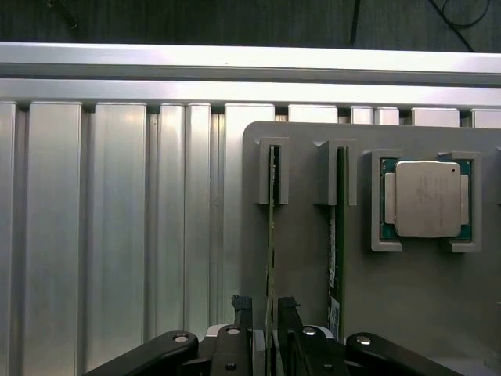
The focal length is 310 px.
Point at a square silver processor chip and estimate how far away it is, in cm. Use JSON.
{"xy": [427, 184], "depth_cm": 17.3}
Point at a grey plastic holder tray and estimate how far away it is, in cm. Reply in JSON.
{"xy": [427, 297], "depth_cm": 18.4}
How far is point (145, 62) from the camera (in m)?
0.191
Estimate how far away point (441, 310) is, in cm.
18.4
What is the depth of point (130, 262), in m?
0.187
